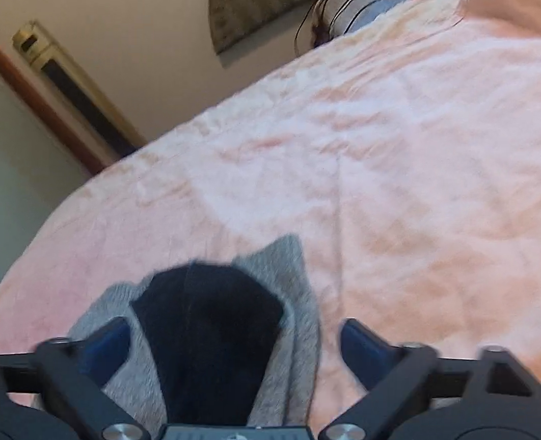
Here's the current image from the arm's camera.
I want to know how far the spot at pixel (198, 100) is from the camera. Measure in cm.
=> Maybe 139.0 centimetres.
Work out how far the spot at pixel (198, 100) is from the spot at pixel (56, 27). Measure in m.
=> My estimate is 0.669 metres.
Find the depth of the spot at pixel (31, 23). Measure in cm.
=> Looks like 101.4 centimetres.
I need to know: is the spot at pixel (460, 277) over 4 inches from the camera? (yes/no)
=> Yes.
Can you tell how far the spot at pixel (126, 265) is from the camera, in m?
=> That's 0.395 metres.
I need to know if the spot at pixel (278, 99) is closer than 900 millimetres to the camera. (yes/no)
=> Yes.
